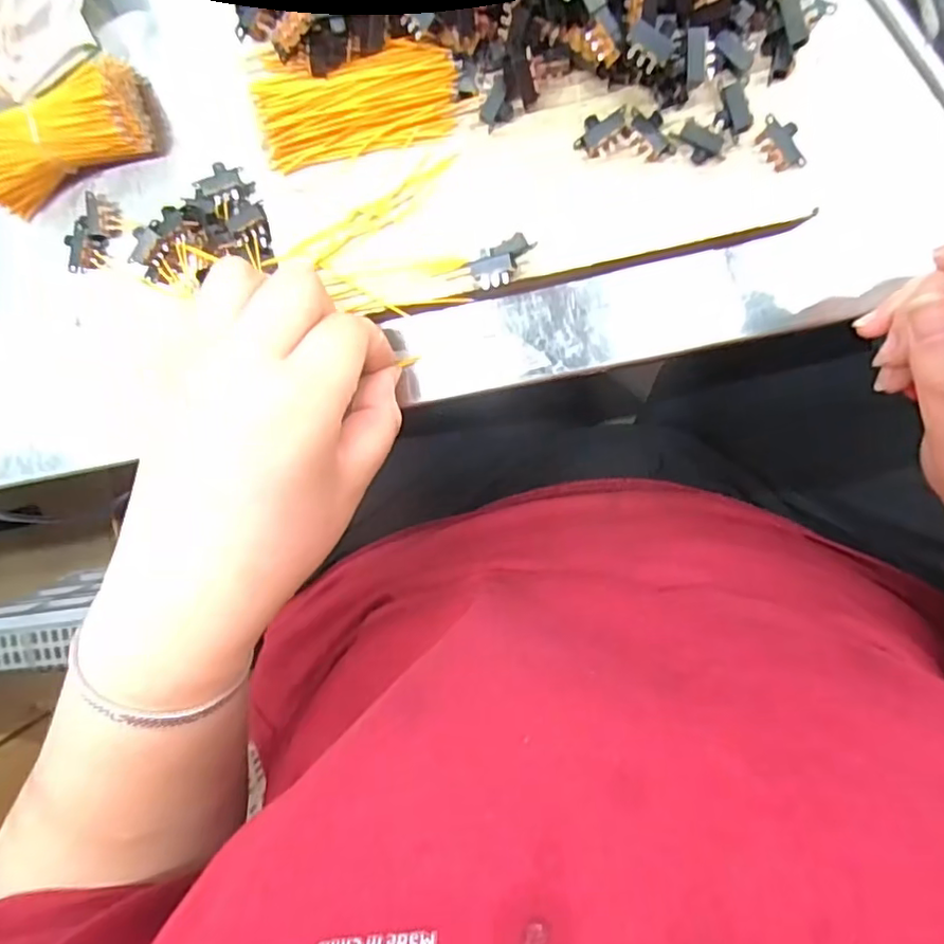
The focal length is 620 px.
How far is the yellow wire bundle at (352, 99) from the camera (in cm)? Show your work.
Edge pixels: (256, 119), (457, 73)
True size ≈ 8.0 cm
Size in the image = √((457 - 256)² + (119 - 73)²) = 206 px
Distance from the camera = focal length · true size / size in the image = 620 · 8.0 / 206 = 24.1 cm
